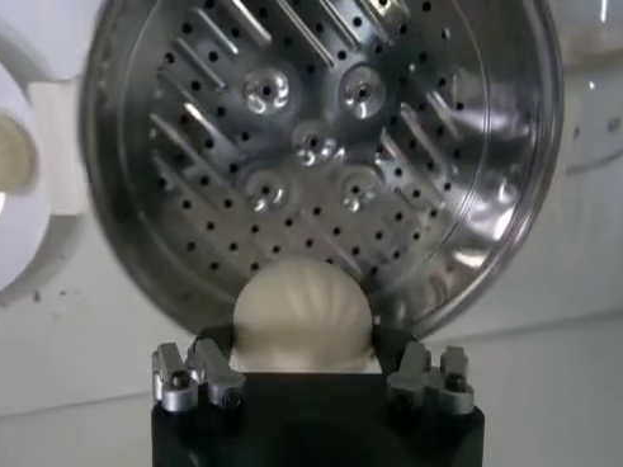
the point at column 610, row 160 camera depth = 560 mm
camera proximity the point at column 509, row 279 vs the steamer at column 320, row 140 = the steamer at column 320, row 140
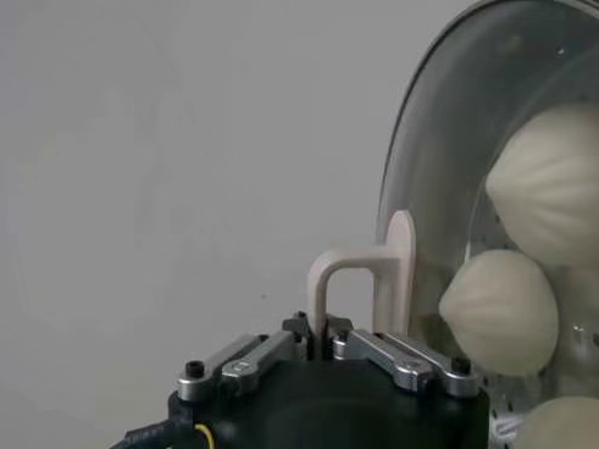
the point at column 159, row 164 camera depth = 490 mm
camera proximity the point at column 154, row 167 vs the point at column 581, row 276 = the point at column 581, row 276
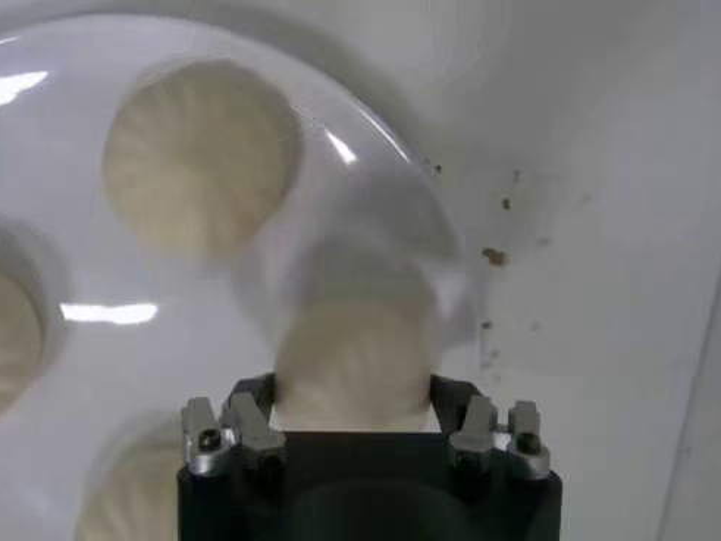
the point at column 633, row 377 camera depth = 308 mm
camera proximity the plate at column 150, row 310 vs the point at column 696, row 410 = the plate at column 150, row 310
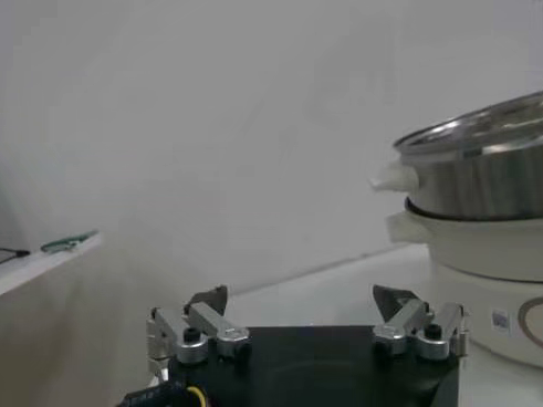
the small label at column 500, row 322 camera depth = 316 mm
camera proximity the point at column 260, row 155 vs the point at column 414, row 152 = the point at column 414, row 152
